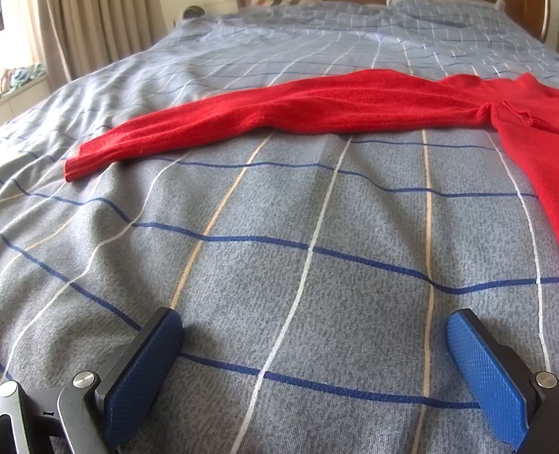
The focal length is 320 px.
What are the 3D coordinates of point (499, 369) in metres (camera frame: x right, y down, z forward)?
(0.055, 0.037, 0.060)

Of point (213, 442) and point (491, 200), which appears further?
point (491, 200)

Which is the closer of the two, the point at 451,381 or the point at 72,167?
the point at 451,381

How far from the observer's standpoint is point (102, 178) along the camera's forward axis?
0.592 feet

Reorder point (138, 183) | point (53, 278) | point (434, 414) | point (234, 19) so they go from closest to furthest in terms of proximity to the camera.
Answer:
point (434, 414), point (53, 278), point (138, 183), point (234, 19)

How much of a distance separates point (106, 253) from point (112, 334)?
0.155 ft

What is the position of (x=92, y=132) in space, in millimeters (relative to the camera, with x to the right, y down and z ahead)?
(-189, -92, 267)

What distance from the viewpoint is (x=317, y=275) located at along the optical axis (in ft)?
0.343

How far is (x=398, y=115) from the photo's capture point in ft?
0.652

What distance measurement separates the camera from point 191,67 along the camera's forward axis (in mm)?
392

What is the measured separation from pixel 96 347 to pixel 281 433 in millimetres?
65

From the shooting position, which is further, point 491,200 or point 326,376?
point 491,200

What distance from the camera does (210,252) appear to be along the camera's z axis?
0.122 metres

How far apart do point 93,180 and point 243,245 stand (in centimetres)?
13.6

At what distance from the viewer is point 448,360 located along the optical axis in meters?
0.080

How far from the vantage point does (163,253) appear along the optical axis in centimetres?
12.7

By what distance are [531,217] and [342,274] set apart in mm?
95

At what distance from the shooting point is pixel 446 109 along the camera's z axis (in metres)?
0.207

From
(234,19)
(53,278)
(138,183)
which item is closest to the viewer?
(53,278)

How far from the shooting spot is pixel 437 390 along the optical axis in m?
0.072

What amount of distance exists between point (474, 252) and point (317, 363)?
0.241 ft

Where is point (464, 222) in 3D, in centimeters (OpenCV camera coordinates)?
(7.6, -0.1, 11.5)

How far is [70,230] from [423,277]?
0.560 feet
